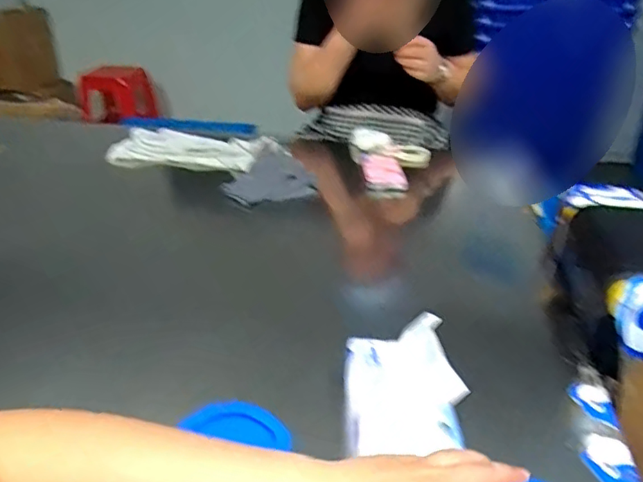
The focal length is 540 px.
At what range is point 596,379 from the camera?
588 mm

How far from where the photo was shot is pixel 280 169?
1.02m

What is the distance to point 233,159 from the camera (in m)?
1.12

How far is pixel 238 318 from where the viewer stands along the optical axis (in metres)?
1.60

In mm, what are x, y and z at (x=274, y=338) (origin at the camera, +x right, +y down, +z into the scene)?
(-149, 312, 1705)

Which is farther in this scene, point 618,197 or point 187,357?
point 187,357

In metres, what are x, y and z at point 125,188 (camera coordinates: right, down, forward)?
(-0.455, -0.121, 1.241)

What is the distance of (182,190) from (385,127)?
0.50 m

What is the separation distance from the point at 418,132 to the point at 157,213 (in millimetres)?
665

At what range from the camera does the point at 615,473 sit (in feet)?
1.62

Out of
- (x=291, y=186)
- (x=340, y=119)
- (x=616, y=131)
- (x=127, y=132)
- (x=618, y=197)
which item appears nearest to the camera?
(x=618, y=197)

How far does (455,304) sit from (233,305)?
1597mm

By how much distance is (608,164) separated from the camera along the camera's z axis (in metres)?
2.61

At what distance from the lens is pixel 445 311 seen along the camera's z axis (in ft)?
9.28

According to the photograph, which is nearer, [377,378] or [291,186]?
[377,378]

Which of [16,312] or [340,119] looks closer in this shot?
[340,119]

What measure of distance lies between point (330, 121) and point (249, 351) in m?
0.75

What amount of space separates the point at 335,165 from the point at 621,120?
72.49 inches

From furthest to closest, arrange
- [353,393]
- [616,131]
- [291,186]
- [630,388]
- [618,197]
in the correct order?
[616,131] > [291,186] > [618,197] > [630,388] > [353,393]

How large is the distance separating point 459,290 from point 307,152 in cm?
177.7

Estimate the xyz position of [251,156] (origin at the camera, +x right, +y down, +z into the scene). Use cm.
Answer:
(-14.0, -17.0, 108.0)

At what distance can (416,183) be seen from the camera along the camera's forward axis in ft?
4.33

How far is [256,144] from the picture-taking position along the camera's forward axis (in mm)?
1087
